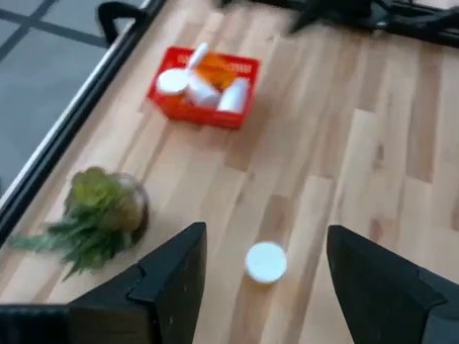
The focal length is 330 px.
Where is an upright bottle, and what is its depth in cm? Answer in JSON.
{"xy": [266, 260], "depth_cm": 36.5}
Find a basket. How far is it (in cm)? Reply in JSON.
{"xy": [202, 86], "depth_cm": 49.0}
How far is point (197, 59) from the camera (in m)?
0.498
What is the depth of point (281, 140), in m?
0.513
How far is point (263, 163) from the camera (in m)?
0.494
